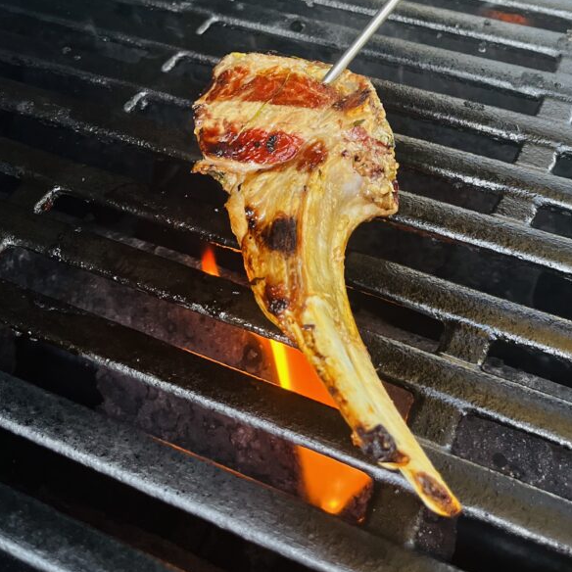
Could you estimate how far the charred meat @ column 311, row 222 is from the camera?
30.4 centimeters
